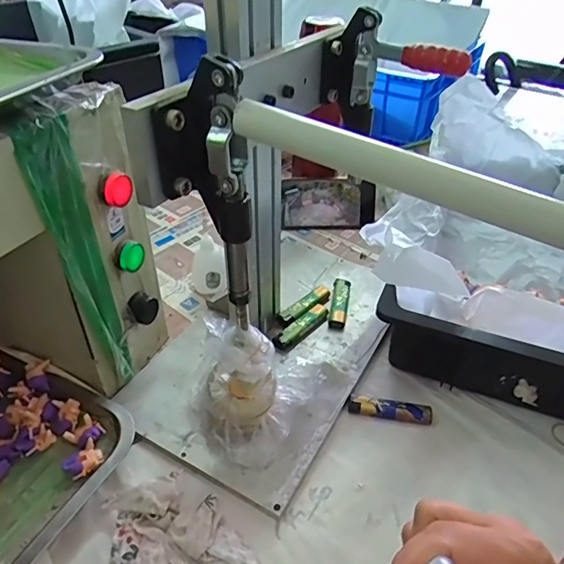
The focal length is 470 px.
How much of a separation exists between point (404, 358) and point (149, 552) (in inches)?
11.64

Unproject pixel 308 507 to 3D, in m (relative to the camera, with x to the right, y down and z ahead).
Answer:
(0.022, 0.190, 0.398)

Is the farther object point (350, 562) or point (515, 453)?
point (515, 453)

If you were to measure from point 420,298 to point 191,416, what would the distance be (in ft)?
0.812

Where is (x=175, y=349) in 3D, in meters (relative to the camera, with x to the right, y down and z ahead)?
(-0.118, 0.074, 0.520)

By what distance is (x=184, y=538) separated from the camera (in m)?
0.365

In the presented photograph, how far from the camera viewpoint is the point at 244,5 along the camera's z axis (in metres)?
0.327

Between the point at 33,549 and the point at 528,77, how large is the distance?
1.637m

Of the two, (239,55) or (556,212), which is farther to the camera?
(239,55)

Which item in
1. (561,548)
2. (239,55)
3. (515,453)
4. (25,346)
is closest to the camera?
(239,55)

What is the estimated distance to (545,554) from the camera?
23.5 centimetres

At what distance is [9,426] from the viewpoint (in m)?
0.426

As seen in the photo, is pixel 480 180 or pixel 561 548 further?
pixel 561 548

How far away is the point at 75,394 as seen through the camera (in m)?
0.454

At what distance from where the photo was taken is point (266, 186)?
0.441 m

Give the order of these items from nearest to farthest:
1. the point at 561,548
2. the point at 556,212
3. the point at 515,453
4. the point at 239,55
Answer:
the point at 556,212 → the point at 239,55 → the point at 561,548 → the point at 515,453

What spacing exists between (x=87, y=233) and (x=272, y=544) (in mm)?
289

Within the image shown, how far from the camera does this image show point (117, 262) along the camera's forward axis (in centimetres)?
42.4

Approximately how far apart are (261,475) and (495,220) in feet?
0.979

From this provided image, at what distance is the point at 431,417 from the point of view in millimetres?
459

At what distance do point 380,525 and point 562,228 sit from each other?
285 mm

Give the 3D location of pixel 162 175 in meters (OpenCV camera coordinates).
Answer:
(-0.073, -0.065, 0.288)

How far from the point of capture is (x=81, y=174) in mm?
356
